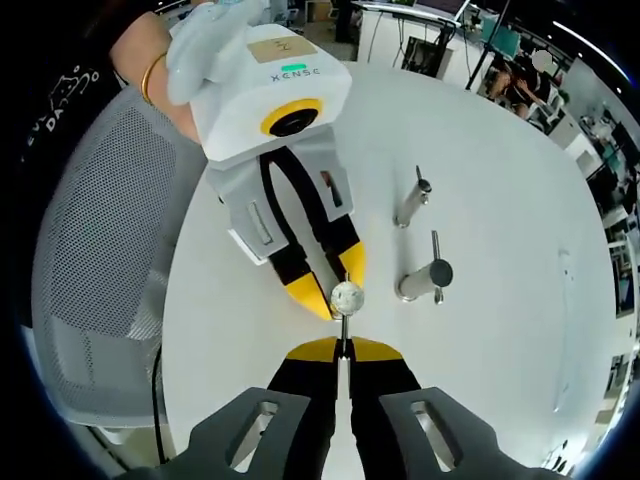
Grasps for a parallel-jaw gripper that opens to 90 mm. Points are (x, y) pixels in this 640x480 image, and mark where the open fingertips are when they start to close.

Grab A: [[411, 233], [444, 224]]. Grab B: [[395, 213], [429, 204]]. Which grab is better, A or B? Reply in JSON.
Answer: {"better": "B", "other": "slips"}

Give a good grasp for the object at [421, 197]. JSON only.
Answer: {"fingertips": [[386, 213], [434, 200]]}

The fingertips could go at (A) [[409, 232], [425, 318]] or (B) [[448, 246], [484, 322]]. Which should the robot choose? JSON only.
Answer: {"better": "A", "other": "misses"}

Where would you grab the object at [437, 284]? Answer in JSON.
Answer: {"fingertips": [[400, 232], [440, 316]]}

